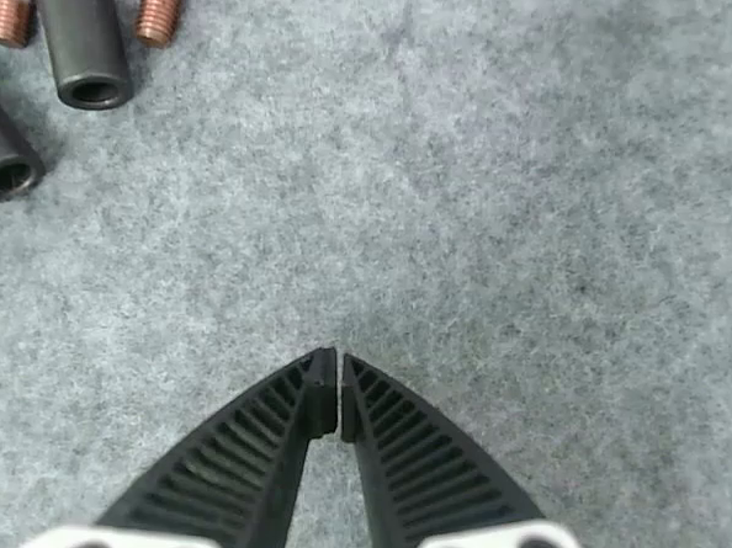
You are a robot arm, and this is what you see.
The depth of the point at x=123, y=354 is 14.5 cm.
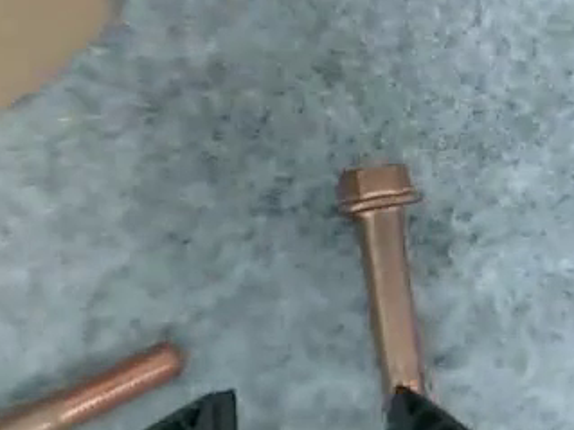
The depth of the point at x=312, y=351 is 19.1 cm.
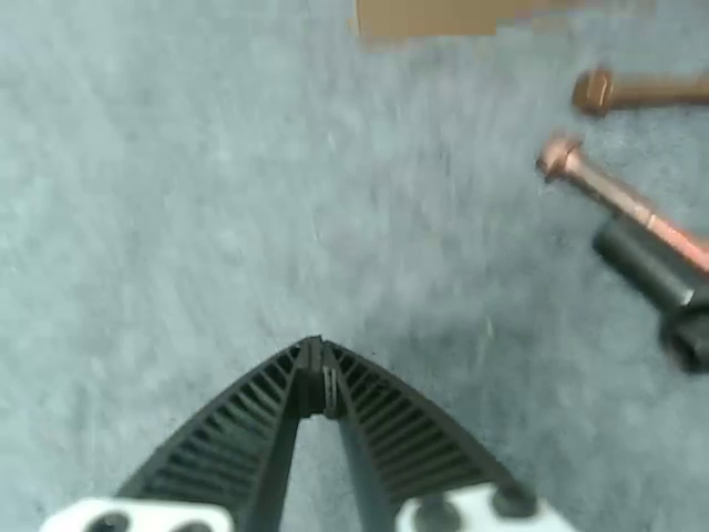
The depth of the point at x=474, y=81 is 22.9 cm.
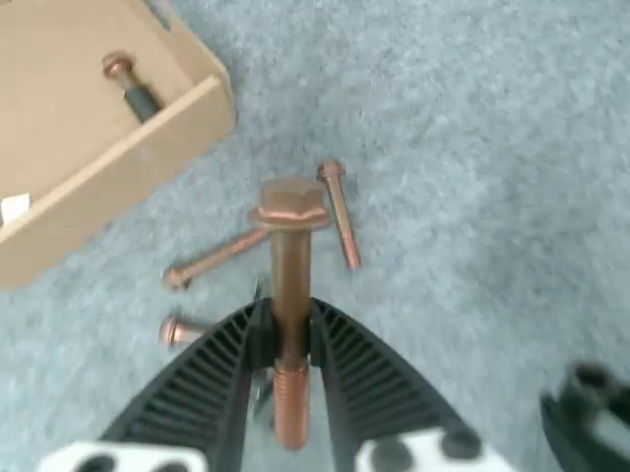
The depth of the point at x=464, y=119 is 32.5 cm.
